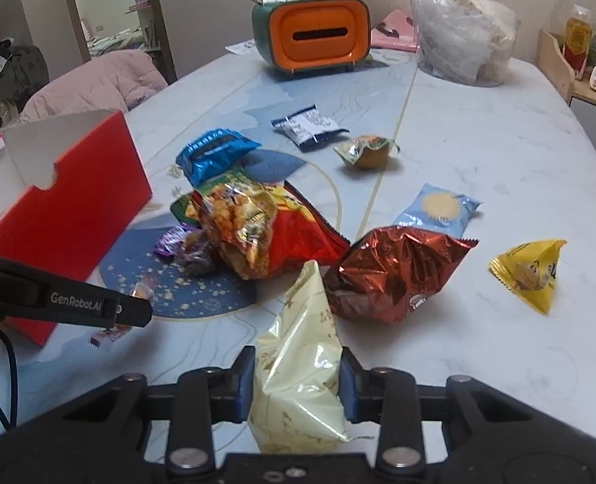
[request] Find an orange-and-green tissue box and give the pixel.
[reply] [311, 31]
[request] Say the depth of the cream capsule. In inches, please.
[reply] This photo doesn't show any cream capsule.
[request] How far away from the viewer does the spot at [210, 60] sit? In inches, please.
[reply] Roughly 46.5 in.
